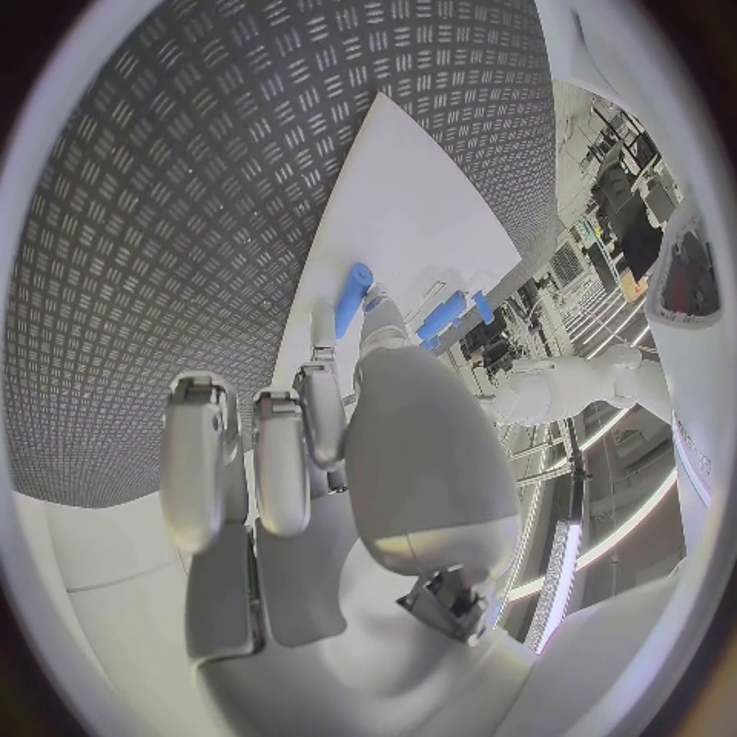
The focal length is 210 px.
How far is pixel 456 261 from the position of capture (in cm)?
17.9

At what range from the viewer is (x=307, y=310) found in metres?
0.134

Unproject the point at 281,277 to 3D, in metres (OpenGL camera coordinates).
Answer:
(-0.044, 0.040, -0.105)

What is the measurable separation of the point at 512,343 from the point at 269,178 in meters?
1.933

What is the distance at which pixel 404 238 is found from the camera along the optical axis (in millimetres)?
122

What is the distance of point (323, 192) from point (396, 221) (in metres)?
0.048

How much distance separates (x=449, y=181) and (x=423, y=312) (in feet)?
0.389

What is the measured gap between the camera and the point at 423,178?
8.8cm

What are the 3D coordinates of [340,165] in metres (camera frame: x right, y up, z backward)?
(-0.009, 0.067, -0.070)

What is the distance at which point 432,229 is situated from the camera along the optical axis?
0.410ft

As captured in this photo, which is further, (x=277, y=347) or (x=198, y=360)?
(x=277, y=347)

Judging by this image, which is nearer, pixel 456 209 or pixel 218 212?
pixel 218 212

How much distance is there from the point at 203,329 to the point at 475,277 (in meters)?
0.288

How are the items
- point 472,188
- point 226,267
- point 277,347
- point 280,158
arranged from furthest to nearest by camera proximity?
point 277,347
point 472,188
point 226,267
point 280,158

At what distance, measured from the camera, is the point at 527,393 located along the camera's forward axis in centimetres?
33.7

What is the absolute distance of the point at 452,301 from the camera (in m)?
0.193

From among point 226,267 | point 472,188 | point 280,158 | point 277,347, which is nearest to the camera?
point 280,158

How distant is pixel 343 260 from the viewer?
4.46 inches

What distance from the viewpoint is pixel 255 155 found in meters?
0.051

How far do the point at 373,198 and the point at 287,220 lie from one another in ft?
0.138

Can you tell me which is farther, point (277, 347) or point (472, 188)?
point (277, 347)

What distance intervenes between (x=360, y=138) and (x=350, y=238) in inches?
1.74

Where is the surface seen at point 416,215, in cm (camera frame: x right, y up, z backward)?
(3.3, 7.3, -10.9)
